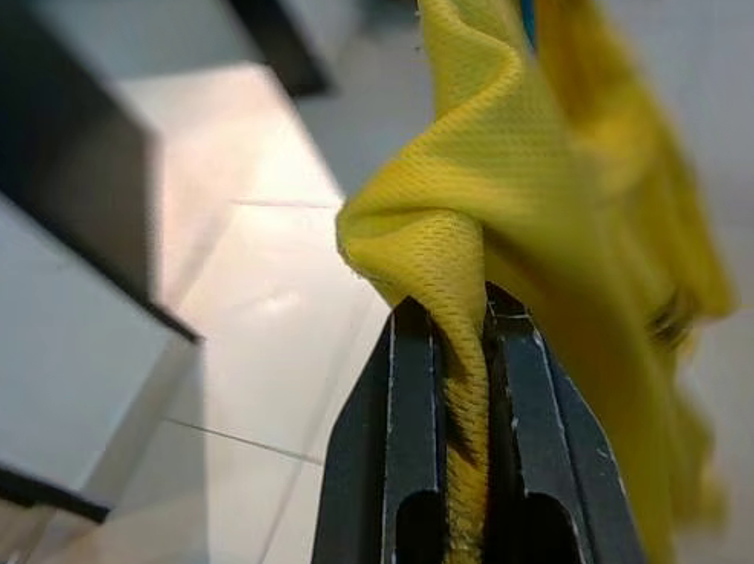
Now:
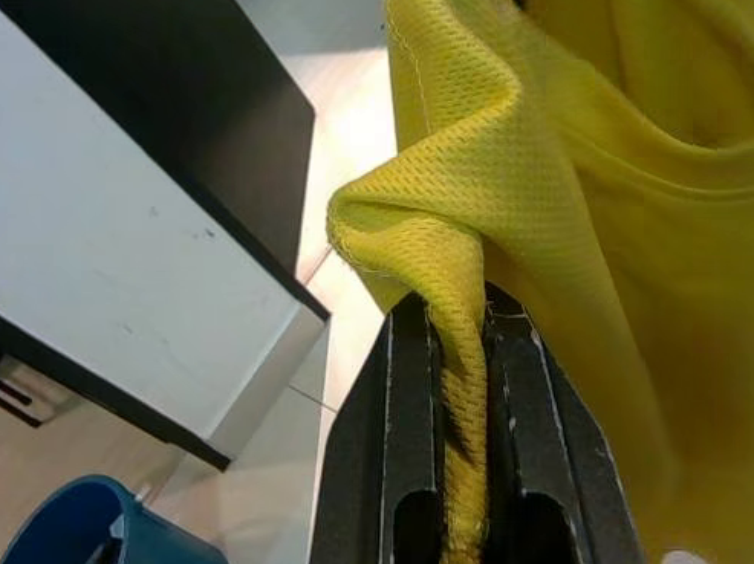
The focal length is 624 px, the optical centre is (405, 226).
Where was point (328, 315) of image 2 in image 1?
[199, 339]
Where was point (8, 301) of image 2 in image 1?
out of view
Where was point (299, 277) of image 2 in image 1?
[167, 303]
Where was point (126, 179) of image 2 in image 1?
out of view
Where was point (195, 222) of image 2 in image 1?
[44, 254]
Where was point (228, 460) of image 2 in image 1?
[106, 510]
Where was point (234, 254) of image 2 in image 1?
[92, 285]
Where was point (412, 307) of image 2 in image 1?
on the gripper
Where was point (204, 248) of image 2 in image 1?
[57, 281]
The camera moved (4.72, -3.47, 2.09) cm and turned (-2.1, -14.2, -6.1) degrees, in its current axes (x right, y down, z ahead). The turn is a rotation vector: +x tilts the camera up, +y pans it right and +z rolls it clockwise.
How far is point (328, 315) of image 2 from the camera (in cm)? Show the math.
Match in image 1: (199, 339)
Lens distortion: small
With the camera's turn undone = (199, 339) rotated by (2.1, 14.2, 6.1) degrees = (352, 297)
Shift in x = 352 - 328 = 24 px
Pixels from centre = 352 - 405 = -53 px
Depth = (focal length * move right - pixels from centre * move ahead) / shift = (624 * 4.72 - (-53) * 2.09) / 24 = (2945.28 - (-110.77)) / 24 = 3056.05 / 24 = 127.3 cm
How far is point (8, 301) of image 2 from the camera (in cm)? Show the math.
Match in image 1: out of view, so can't triangulate
Estimated depth ≈ 89.8 cm
